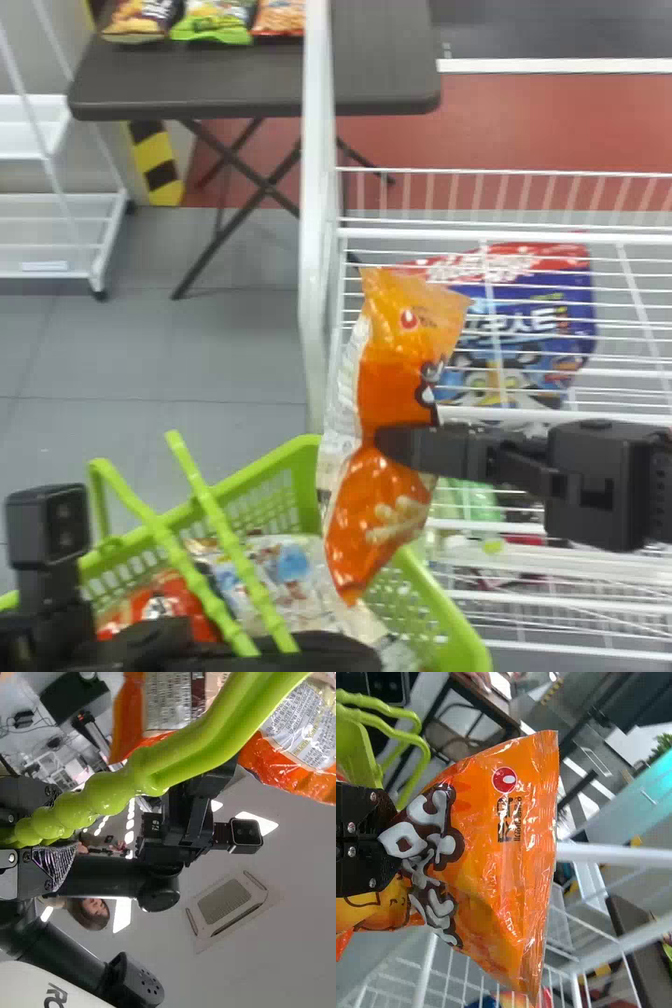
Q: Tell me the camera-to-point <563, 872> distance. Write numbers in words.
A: Two hundred forty-four centimetres
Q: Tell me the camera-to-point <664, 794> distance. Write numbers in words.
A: One hundred eighty-six centimetres
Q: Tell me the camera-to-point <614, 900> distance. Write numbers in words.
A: One hundred twenty centimetres
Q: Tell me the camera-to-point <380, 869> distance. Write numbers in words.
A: Fourteen centimetres
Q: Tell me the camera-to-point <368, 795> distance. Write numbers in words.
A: Thirteen centimetres
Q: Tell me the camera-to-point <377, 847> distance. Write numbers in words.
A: Thirteen centimetres
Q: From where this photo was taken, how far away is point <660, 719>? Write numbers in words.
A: One hundred fifty-nine centimetres
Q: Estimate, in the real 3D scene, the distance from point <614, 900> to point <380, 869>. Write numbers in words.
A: One hundred twenty-one centimetres
